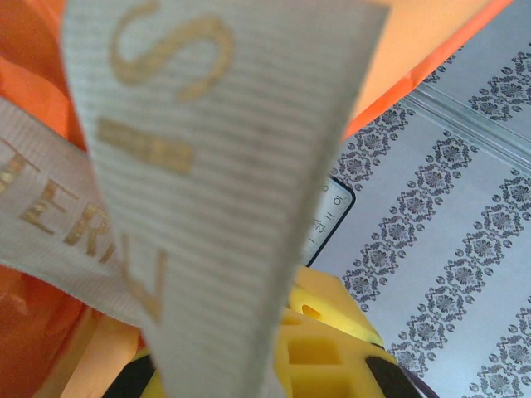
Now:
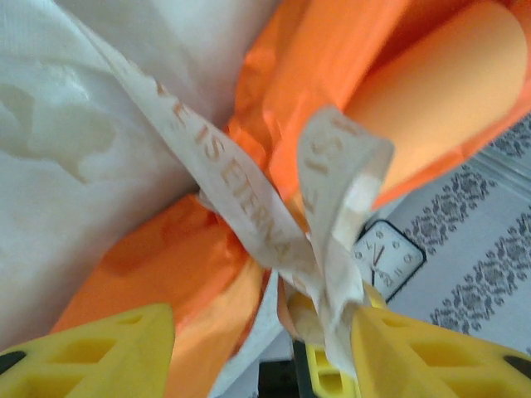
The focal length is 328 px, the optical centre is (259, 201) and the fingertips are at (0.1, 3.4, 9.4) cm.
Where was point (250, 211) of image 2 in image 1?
[61, 225]
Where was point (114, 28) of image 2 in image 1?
out of view
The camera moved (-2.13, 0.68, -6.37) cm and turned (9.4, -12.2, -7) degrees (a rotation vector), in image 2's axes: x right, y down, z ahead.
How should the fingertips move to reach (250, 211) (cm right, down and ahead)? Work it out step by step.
Same point in image 1: (61, 225)
Lens distortion: small
Without the rotation = (61, 225) rotated by (-9.4, 12.2, 7) degrees = (139, 257)
Disparity in x = 139 - 250 = -111 px
Pixels from centre = 139 - 259 = -120 px
Depth = (focal length * move right - pixels from centre * move ahead) / disparity = (328 * (-2.13) - (-120) * (-6.37)) / (-111) = (-698.64 - 764.4) / (-111) = -1463.04 / (-111) = 13.2 cm
Right of the camera = (x - centre x) * depth / focal length = (250 - 259) * 13.2 / 328 = -0.4 cm
Down from the camera = (y - centre y) * depth / focal length = (211 - 201) * 13.2 / 328 = 0.4 cm
Offset = (right, down, depth) - fingertips = (-0.4, 0.4, 13.2) - (0.1, 3.4, 9.4) = (-0.5, -3.0, 3.8) cm
Between the fingers? no
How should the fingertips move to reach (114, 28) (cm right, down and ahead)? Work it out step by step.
Same point in image 1: out of view, so can't triangulate
Depth by eye ≈ 10.1 cm
Right of the camera = (x - centre x) * depth / focal length = (114 - 259) * 10.1 / 328 = -4.5 cm
Down from the camera = (y - centre y) * depth / focal length = (28 - 201) * 10.1 / 328 = -5.3 cm
Offset = (right, down, depth) - fingertips = (-4.5, -5.3, 10.1) - (0.1, 3.4, 9.4) = (-4.6, -8.7, 0.7) cm
Between the fingers? no
